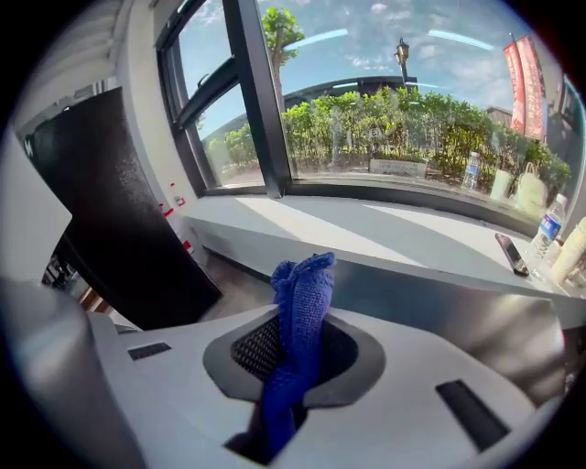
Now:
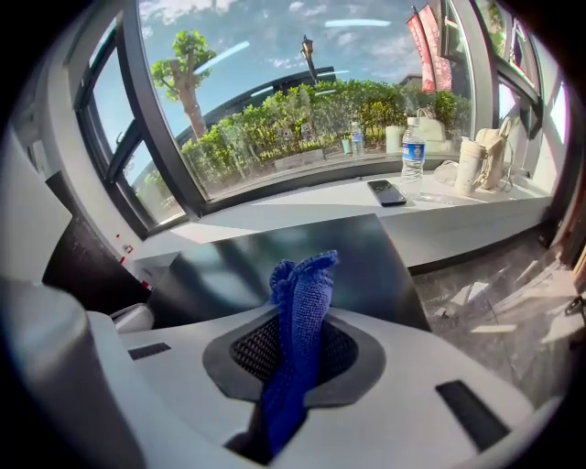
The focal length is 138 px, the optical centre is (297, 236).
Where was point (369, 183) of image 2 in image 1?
[497, 236]
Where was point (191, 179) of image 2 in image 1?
[285, 151]
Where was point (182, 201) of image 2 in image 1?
[267, 173]
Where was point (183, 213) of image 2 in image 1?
[259, 184]
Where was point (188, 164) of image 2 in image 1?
[285, 133]
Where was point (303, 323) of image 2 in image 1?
on the gripper
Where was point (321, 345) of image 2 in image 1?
on the gripper
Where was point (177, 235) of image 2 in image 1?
[247, 208]
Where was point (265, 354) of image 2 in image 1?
on the gripper
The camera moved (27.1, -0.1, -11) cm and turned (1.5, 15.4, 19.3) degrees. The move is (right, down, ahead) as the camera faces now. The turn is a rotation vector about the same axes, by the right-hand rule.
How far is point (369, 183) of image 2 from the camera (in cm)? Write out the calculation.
Same point in image 1: (497, 236)
Lens distortion: too large to triangulate
Estimated depth ~ 46.6 cm
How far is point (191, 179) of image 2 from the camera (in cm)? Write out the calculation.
Same point in image 1: (285, 151)
Lens distortion: too large to triangulate
Estimated depth ~ 65.6 cm
